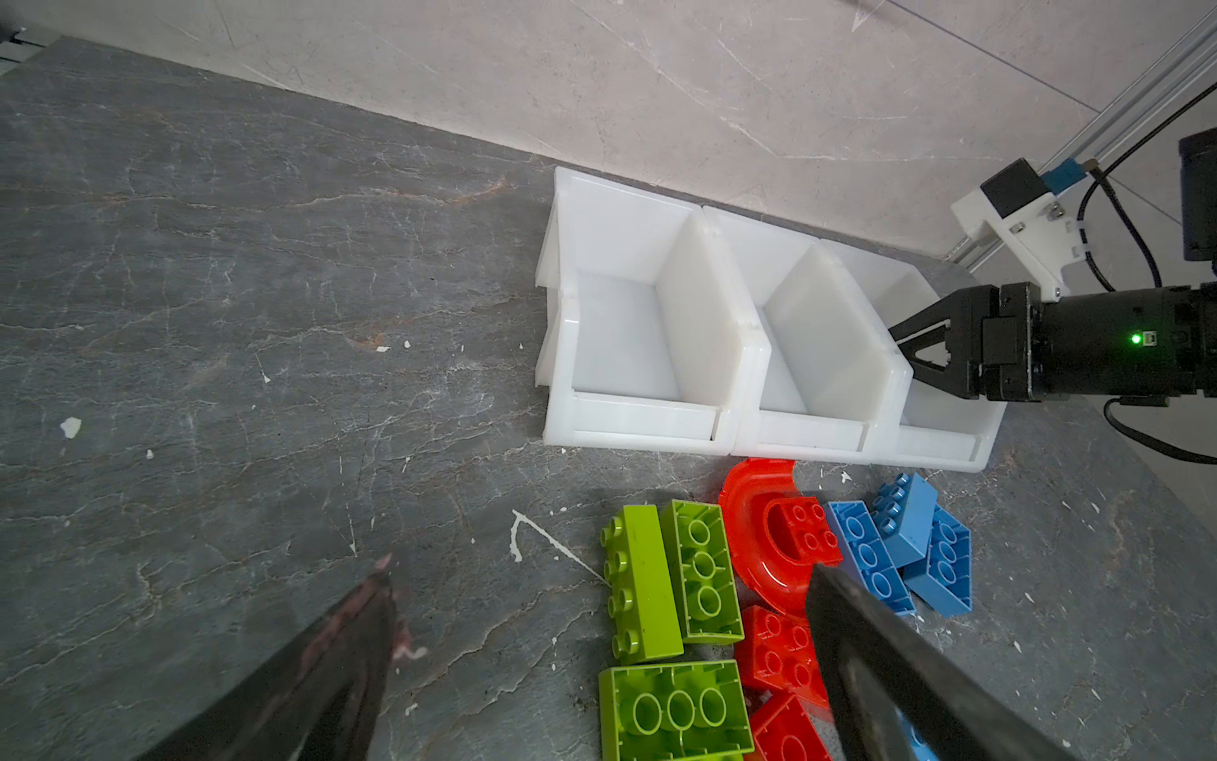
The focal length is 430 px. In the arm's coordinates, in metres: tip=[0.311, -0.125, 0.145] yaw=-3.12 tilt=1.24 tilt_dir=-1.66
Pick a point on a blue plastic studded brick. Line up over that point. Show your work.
Blue plastic studded brick: pixel (935, 577)
Spot straight below the gripper: (512, 700)
Gap right in the image: about 0.265 m
Gap up in the image: about 0.065 m
Image right, in the arm's axes = (cos(yaw), sin(yaw)) = (cos(-3.12), sin(-3.12)) = (-1.000, -0.022)
Image up, in the arm's axes = (-sin(yaw), cos(yaw)) = (0.022, -1.000)
Move = gap right * image right + gap up * image up = 0.265 * (-1.000, -0.022) + 0.065 * (0.022, -1.000) = (-0.264, -0.071) m
New position = tip + move = (0.311, -0.125) + (-0.264, -0.071) = (0.047, -0.196) m
Length of the move = sqrt((-0.264)^2 + (-0.071)^2) = 0.273 m
Lined up before the move (within 0.02 m)? 0.273 >= 0.02, so no
